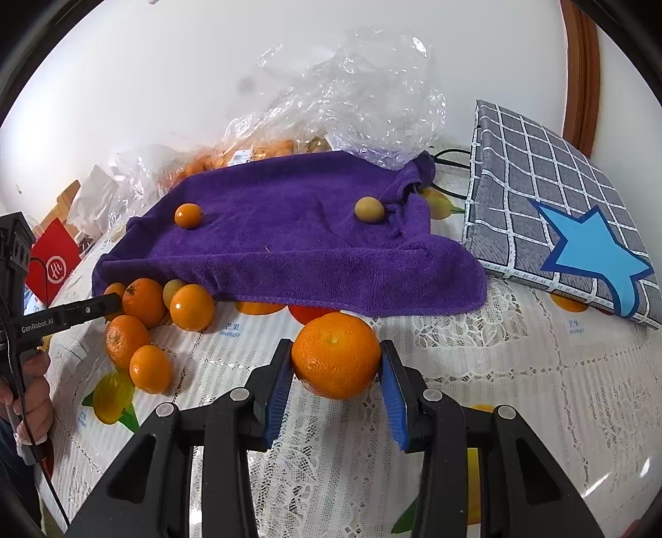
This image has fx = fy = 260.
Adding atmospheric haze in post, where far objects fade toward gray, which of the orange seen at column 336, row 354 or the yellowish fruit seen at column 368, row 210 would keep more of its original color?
The orange
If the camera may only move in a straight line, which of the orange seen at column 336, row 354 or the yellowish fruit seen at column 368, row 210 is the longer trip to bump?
The yellowish fruit
